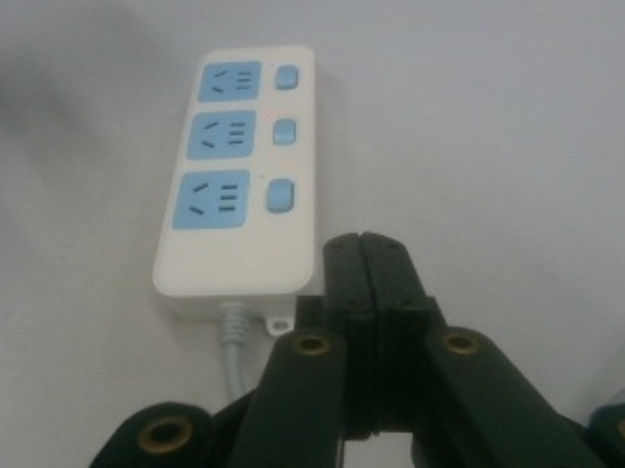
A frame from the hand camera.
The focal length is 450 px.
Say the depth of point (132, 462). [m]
0.052 m
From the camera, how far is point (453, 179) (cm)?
24.7 cm
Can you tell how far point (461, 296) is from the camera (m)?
0.211 m
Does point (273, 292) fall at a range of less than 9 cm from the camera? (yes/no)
no
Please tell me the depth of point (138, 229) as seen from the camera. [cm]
24.5 cm
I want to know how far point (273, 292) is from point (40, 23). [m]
0.317 m
